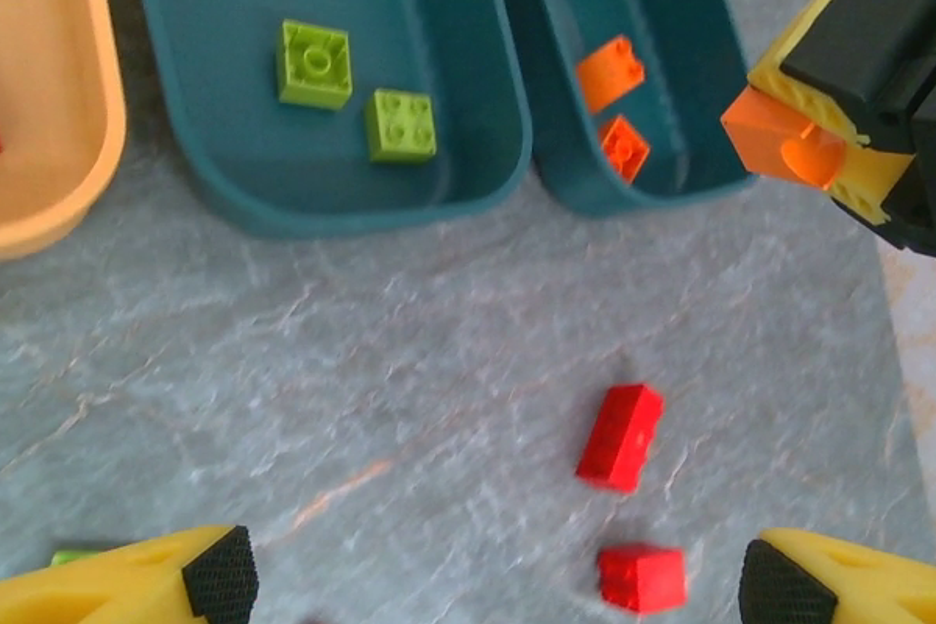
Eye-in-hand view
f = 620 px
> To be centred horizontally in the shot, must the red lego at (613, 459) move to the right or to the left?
left
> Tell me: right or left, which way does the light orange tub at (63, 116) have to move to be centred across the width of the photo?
right
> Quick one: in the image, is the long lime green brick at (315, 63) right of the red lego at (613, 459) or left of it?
left
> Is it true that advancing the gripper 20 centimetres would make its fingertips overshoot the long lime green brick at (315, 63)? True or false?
false
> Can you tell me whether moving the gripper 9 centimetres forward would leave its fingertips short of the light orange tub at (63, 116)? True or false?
true
